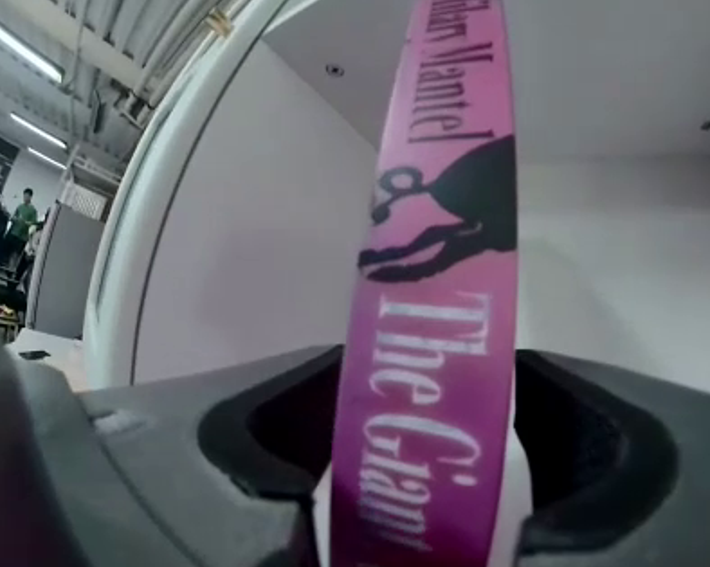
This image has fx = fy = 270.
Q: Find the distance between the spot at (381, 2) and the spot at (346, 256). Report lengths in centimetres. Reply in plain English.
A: Roughly 22.0 centimeters.
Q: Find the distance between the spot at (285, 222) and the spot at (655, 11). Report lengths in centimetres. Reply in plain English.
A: Roughly 30.3 centimeters.
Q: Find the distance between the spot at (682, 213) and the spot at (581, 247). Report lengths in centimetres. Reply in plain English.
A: Roughly 11.3 centimeters.
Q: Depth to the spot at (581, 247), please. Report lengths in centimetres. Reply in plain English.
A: It's 20.2 centimeters away.
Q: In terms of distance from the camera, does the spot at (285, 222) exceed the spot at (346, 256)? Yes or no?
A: no
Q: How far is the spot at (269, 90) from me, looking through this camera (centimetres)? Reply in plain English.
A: That's 18.4 centimeters.
